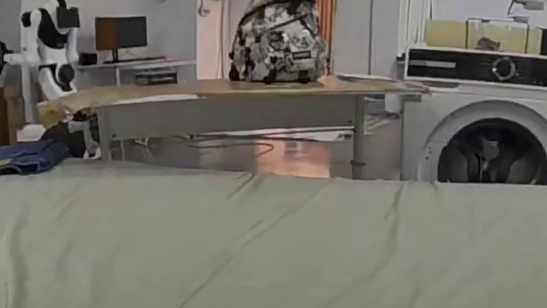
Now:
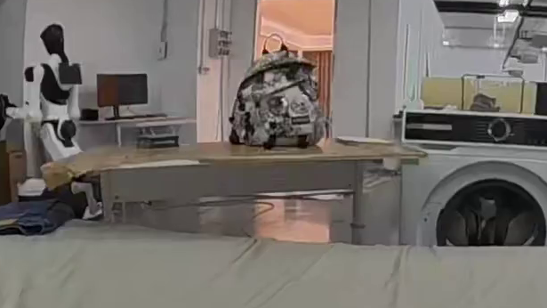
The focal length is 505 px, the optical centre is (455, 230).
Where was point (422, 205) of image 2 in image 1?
[423, 143]
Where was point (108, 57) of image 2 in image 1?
[107, 1]
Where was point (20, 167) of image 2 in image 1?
[19, 114]
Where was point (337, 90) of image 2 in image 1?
[339, 31]
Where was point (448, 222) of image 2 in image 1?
[450, 162]
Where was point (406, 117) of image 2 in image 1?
[409, 55]
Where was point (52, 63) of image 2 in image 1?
[49, 8]
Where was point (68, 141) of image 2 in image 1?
[66, 85]
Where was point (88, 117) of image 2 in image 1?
[87, 61]
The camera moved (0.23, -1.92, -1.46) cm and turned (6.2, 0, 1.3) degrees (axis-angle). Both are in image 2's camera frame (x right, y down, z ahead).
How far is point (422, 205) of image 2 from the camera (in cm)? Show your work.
Same point in image 1: (423, 143)
Lens distortion: small
With the camera's turn undone = (423, 143) rotated by (-6.2, 0, -1.3) degrees = (422, 199)
Shift in y = 199 - 205 = -6 px, too small to triangulate
Depth by eye: about 157.2 cm
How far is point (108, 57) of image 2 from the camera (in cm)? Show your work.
Same point in image 1: (107, 1)
Lens distortion: too large to triangulate
Depth by eye: about 473.1 cm
